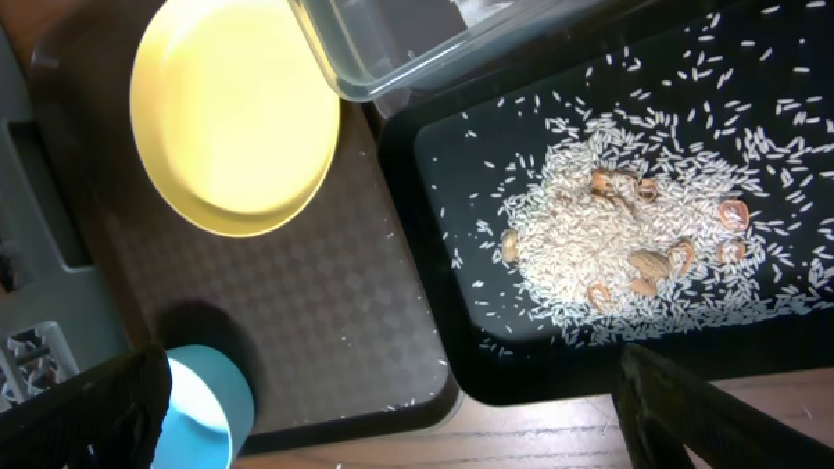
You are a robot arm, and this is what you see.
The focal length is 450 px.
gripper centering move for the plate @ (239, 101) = 11.3 centimeters left / 1.0 centimeters up
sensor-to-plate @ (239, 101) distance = 34.0 centimeters
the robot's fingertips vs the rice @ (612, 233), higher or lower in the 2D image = lower
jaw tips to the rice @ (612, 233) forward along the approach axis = 16.4 centimeters
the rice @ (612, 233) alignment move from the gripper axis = 13.1 centimeters right / 4.6 centimeters down
